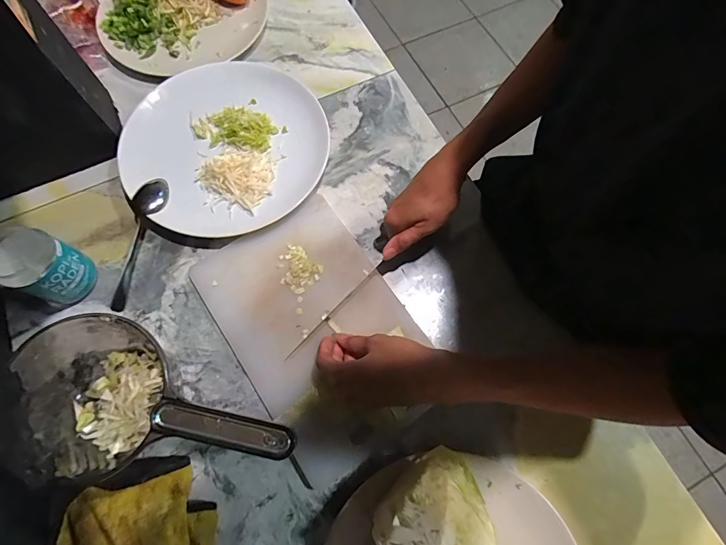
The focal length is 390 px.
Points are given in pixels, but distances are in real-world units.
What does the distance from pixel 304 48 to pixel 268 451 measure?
56.8 centimetres

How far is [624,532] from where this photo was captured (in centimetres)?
39.5

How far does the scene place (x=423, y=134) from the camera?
54.7 centimetres

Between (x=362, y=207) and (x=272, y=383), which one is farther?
(x=362, y=207)

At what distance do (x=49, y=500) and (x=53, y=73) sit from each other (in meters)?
0.448

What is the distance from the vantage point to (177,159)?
1.724ft

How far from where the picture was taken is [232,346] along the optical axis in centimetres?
44.3

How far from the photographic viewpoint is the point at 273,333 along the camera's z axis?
44.7 centimetres

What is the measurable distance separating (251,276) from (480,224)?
302 mm

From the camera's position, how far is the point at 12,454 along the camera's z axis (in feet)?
1.344

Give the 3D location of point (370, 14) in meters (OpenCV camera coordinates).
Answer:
(0.031, -1.127, 1.689)

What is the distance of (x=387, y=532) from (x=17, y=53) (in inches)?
22.13

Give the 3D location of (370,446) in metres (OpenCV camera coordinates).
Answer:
(0.008, 0.185, 0.413)

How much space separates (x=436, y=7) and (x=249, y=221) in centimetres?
175.4

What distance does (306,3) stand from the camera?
62.1cm

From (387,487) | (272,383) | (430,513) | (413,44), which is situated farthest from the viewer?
(413,44)

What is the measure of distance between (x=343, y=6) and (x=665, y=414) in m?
0.686

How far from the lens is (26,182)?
0.490 m

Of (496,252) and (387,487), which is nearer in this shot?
(387,487)

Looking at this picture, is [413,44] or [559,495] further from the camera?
[413,44]

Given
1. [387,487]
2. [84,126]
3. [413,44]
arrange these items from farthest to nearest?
[413,44], [84,126], [387,487]

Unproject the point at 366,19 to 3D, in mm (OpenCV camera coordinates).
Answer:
(17, -1106, 1696)

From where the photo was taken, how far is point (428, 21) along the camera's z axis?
1722 mm
